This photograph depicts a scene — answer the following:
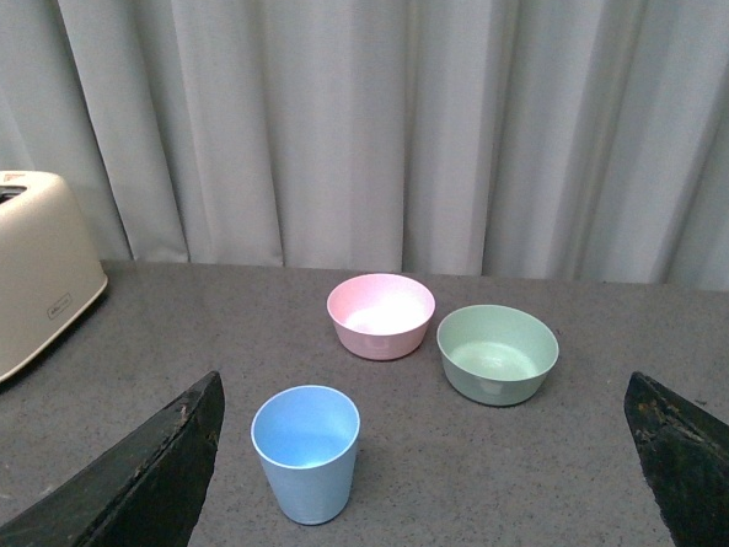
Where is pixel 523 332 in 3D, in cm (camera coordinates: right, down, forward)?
(17.0, 6.3, 52.0)

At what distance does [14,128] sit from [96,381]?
358mm

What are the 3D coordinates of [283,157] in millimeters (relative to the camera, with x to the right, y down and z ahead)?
(-105, -150, 639)

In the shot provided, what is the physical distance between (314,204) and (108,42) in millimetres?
295

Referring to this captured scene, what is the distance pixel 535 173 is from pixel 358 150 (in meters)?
0.234

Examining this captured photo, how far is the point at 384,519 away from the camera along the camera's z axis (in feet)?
1.223

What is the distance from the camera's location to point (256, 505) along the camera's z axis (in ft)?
1.267

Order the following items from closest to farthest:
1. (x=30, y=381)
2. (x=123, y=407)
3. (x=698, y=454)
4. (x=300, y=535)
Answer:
1. (x=698, y=454)
2. (x=300, y=535)
3. (x=123, y=407)
4. (x=30, y=381)

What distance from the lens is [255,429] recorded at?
0.348 meters

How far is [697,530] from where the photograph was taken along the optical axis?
0.260ft

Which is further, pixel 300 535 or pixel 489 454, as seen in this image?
pixel 489 454

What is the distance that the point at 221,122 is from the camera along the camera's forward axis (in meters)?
0.592

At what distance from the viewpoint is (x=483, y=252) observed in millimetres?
691

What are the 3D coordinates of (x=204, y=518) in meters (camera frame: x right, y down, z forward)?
(-0.124, 0.189, 0.378)

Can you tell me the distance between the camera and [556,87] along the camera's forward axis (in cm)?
57.0

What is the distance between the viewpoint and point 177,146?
645 mm

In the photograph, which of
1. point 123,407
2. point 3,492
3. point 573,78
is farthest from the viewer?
point 573,78

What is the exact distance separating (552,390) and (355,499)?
0.752 ft

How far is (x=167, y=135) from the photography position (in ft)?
2.103

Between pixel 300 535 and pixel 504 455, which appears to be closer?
pixel 300 535

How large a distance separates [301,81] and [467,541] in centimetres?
50.1

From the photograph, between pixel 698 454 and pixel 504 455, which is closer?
pixel 698 454

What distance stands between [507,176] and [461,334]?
0.796 ft
